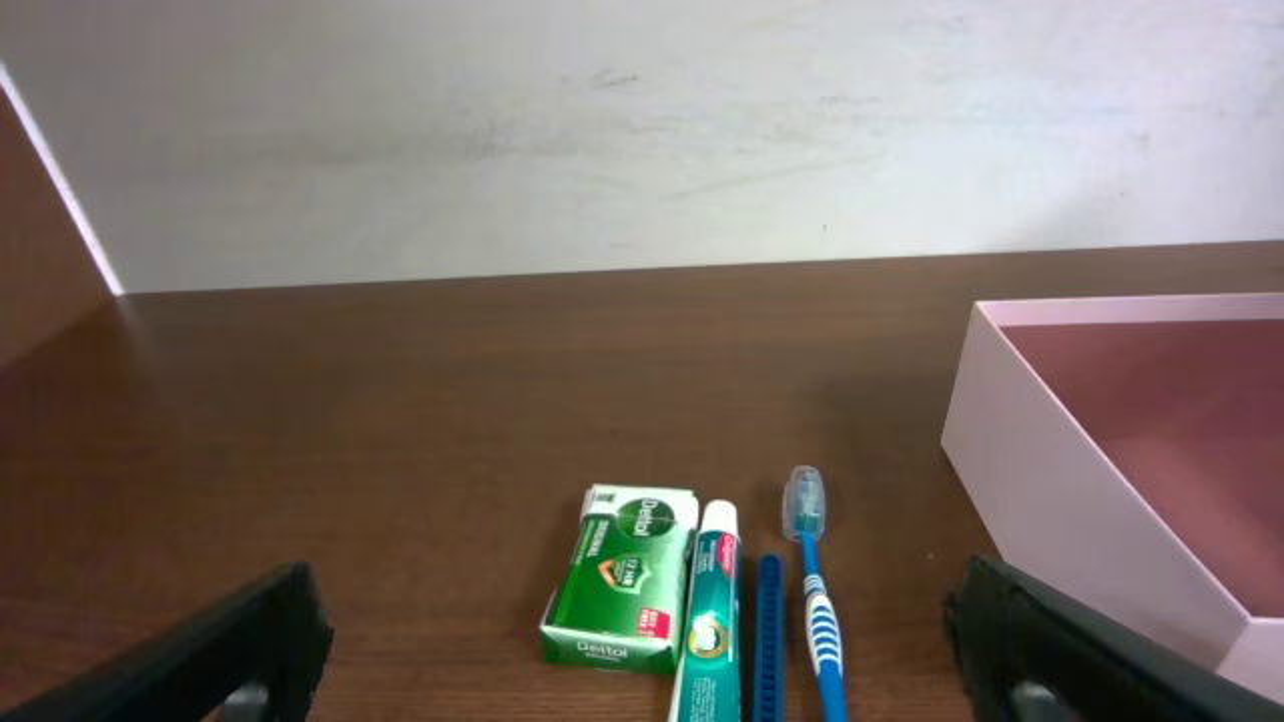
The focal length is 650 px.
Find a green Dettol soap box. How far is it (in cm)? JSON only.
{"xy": [612, 618], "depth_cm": 26.3}
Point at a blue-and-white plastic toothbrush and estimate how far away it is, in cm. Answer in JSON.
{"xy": [805, 490], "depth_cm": 32.6}
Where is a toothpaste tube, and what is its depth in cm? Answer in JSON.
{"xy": [707, 690], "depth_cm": 24.7}
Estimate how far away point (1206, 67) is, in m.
0.527
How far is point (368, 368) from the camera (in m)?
0.502
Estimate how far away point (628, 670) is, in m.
0.272
